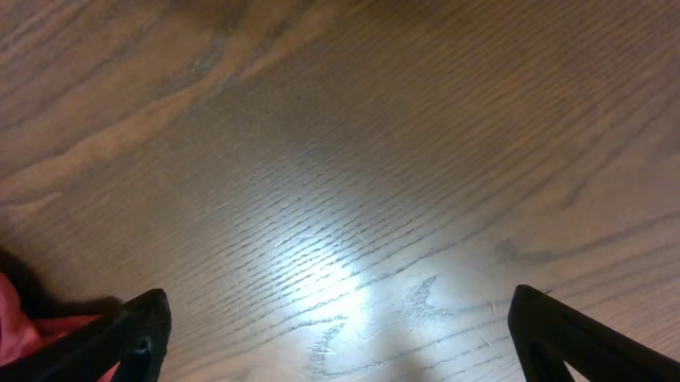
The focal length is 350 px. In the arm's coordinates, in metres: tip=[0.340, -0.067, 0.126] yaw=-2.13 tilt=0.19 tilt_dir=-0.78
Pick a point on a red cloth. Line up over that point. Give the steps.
Red cloth: pixel (27, 334)
Spot straight below the gripper: (329, 192)
Error right in the image ≈ -0.211 m
Error up in the image ≈ -0.100 m
Image right, in the arm's axes = (cos(yaw), sin(yaw)) = (cos(-2.13), sin(-2.13)) = (-0.531, -0.848)
Image up, in the arm's axes = (-sin(yaw), cos(yaw)) = (0.848, -0.531)
Move = error right * image right + error up * image up = -0.211 * (-0.531, -0.848) + (-0.100) * (0.848, -0.531) = (0.027, 0.232) m
Target = tip + move = (0.340, -0.067) + (0.027, 0.232) = (0.367, 0.165) m
Length of the move = sqrt(0.027^2 + 0.232^2) = 0.234 m
Lined up before the move (within 0.02 m)? 0.234 >= 0.02, so no
